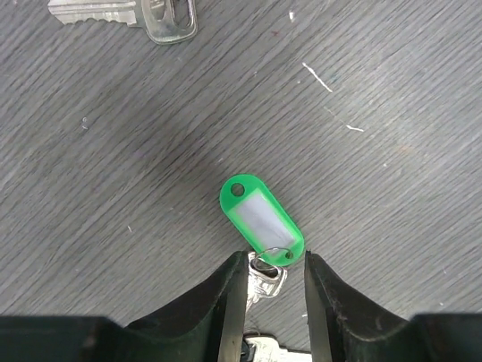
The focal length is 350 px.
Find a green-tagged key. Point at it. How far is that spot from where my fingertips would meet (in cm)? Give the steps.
Where the fingertips would meet: at (276, 261), depth ≈ 14.9 cm
Green-tagged key: at (261, 211), depth ≈ 15.5 cm
Ahead = object depth − fingertip depth = 15.5 − 14.9 = 0.6 cm
Right of the fingertips ≈ -0.7 cm
Down from the fingertips ≈ -2.1 cm
Total distance = √(ahead² + right² + down²) = √(0.6² + (-0.7)² + (-2.1)²) = 2.3 cm
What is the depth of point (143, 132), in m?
0.146
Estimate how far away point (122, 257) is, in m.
0.164
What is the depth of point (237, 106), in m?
0.146
